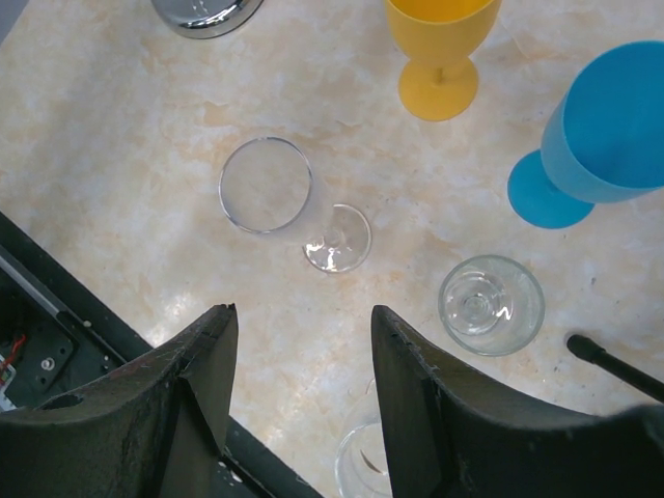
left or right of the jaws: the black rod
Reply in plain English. Right for the black rod.
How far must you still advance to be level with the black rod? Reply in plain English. 96mm.
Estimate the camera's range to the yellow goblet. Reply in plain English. Approximately 280mm.
